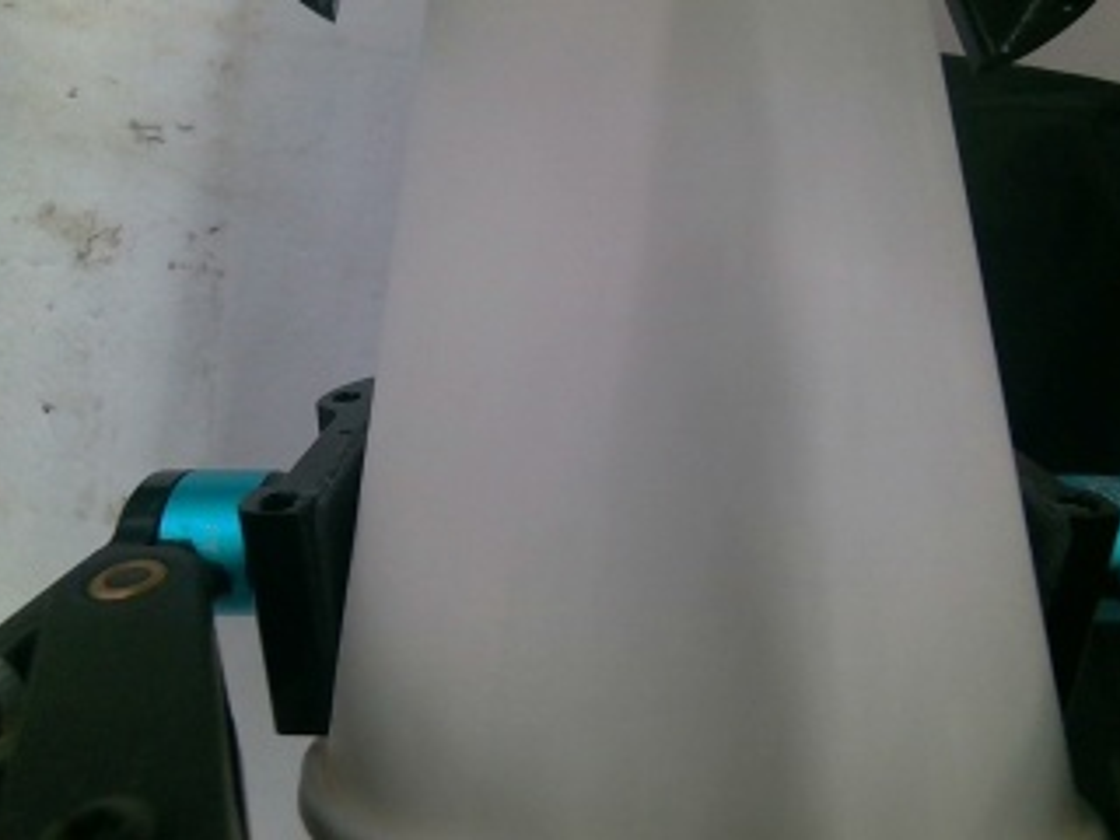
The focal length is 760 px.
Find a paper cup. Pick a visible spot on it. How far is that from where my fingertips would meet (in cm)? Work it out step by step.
Where the fingertips would meet: pixel (639, 470), depth: about 11.4 cm
Paper cup: pixel (691, 435), depth: about 6.4 cm
Ahead = object depth - fingertip depth = 6.4 - 11.4 = -5.0 cm
Right of the fingertips: about 0.0 cm
Down from the fingertips: about -0.6 cm
Total distance = sqrt(ahead^2 + right^2 + down^2) = sqrt((-5.0)^2 + 0.0^2 + (-0.6)^2) = 5.0 cm
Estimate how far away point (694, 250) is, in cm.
6.7
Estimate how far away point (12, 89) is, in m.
0.19
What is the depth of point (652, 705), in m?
0.06
